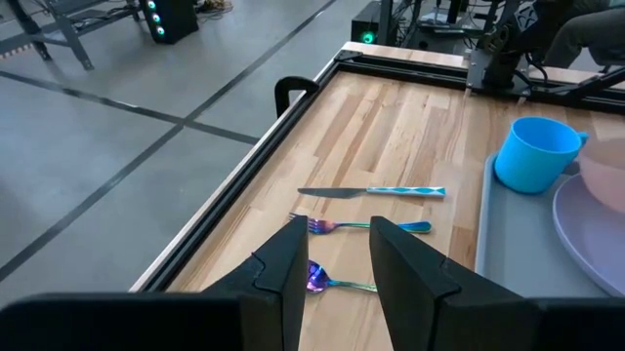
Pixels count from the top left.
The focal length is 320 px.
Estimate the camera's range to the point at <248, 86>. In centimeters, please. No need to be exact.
251 cm.
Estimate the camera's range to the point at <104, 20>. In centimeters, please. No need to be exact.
280 cm.
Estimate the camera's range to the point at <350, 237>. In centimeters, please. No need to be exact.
45 cm.
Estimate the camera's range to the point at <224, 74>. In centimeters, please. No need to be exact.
267 cm.
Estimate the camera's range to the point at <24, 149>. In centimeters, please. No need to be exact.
202 cm.
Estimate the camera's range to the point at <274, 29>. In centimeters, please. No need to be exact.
335 cm.
